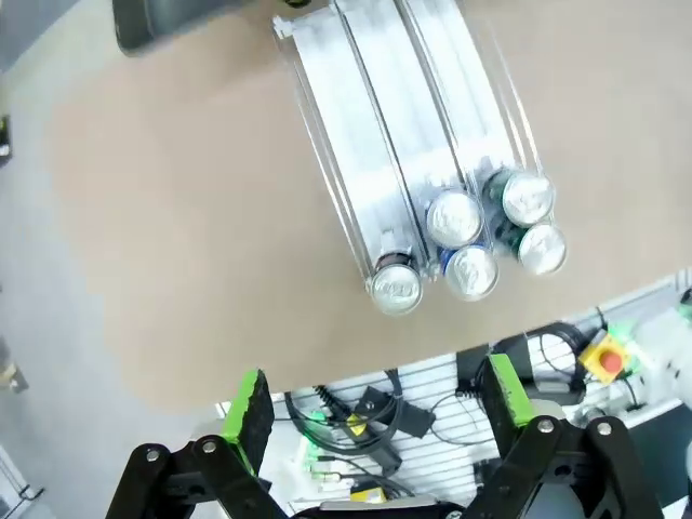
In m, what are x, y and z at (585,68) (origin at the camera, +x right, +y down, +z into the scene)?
(0.310, -0.279, 0.403)

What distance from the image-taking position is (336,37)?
17.09 inches

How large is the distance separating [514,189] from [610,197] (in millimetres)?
234

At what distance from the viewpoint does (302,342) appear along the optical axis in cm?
56.3

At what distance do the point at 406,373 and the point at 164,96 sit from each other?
2.069 feet

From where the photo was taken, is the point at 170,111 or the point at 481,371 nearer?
the point at 170,111

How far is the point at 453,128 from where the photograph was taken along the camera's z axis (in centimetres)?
45.1

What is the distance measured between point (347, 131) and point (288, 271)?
206 mm

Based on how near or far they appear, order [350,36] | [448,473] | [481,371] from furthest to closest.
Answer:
1. [448,473]
2. [481,371]
3. [350,36]

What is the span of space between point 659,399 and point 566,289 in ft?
1.22

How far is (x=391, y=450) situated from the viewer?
74.5 cm

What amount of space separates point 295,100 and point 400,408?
565 millimetres

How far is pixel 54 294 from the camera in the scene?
24.36 inches

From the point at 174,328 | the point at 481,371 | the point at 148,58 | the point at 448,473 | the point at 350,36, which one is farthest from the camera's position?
the point at 448,473

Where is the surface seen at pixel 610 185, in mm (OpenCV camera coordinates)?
(350, -126, 442)

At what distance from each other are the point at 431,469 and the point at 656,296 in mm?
601

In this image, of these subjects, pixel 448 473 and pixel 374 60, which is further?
pixel 448 473

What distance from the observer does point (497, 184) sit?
362 mm

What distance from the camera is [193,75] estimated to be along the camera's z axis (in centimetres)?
47.0

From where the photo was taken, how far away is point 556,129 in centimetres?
43.4

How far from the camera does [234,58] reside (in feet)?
1.51

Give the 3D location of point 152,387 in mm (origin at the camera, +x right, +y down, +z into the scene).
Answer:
(-365, 200, 628)

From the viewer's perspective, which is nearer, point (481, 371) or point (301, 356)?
point (301, 356)
